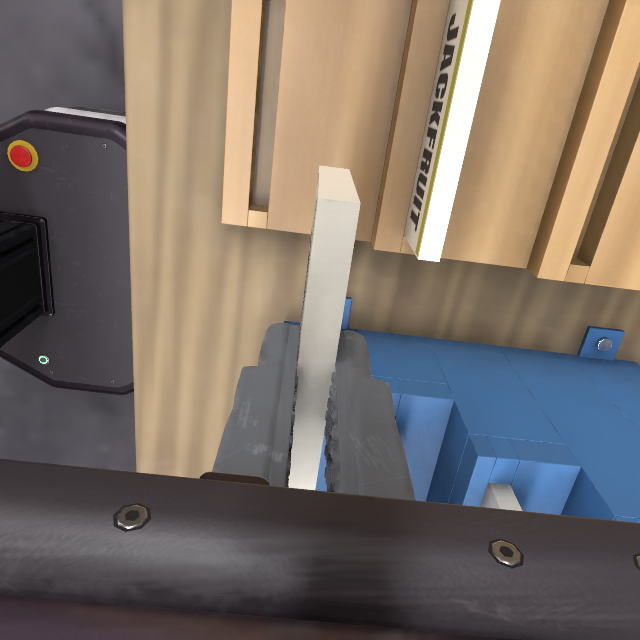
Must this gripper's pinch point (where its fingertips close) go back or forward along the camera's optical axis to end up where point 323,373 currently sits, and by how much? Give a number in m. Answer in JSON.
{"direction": "back", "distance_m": 0.025}

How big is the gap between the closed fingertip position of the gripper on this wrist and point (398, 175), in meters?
0.133

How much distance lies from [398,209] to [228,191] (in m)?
0.092

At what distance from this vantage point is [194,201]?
30.0 centimetres

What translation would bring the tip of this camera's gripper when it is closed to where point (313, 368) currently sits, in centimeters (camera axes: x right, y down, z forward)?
(0.0, 0.2, -2.6)

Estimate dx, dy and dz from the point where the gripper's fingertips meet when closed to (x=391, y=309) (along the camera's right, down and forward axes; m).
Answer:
(0.048, -0.018, 0.165)

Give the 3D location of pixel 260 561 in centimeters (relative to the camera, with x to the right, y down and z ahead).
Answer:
(-0.7, 3.0, 6.3)

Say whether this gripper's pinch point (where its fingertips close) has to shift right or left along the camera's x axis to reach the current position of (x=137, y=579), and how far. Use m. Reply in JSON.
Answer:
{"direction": "left", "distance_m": 0.019}

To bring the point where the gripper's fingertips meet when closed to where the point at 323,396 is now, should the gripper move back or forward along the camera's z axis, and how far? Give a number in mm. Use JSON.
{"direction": "back", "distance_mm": 22}

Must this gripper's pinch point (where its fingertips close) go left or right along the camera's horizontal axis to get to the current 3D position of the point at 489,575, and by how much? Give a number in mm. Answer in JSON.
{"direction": "right", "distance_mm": 24}

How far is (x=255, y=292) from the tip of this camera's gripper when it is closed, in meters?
0.168

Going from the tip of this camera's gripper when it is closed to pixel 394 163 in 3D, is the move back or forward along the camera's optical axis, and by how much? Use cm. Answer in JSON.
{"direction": "forward", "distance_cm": 9.2}

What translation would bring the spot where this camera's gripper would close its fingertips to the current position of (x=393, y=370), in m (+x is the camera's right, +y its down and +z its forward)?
(0.044, 0.018, 0.126)

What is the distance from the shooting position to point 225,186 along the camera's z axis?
0.275 metres

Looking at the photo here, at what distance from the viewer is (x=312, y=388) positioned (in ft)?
0.461

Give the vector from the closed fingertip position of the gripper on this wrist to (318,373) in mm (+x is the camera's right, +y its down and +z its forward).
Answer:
(2, 4, -25)

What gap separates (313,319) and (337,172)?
54 mm

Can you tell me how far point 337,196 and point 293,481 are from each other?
8.6 centimetres

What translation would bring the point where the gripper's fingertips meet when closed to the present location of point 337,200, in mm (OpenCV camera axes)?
(6, -39, -45)

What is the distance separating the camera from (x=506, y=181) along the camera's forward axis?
10.18 inches
